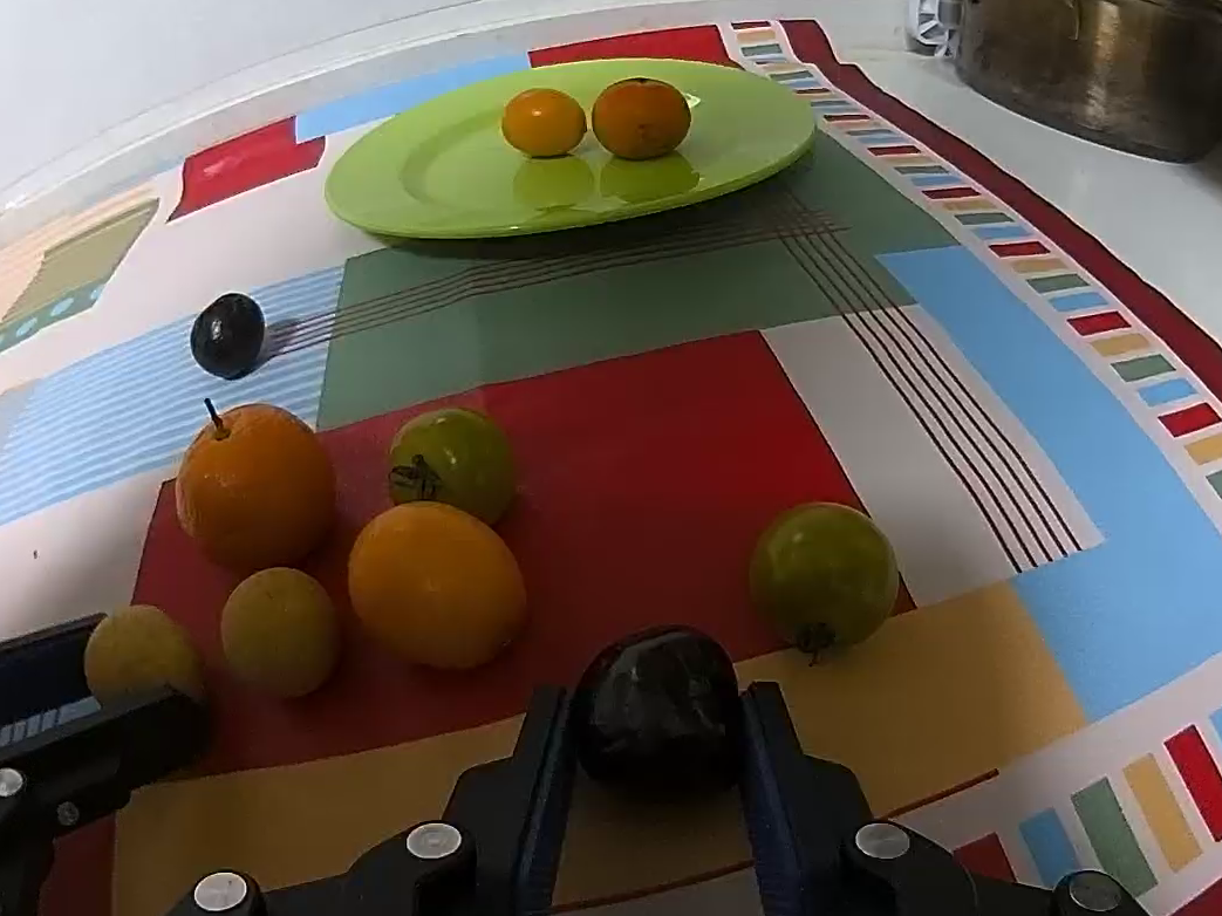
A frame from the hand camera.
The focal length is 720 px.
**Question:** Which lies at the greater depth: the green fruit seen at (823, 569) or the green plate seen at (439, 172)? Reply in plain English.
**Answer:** Looks like the green plate.

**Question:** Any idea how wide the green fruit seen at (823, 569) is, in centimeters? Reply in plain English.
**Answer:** My estimate is 2.7 cm.

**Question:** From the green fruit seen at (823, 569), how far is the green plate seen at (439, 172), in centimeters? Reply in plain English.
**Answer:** Somewhere around 27.3 cm.

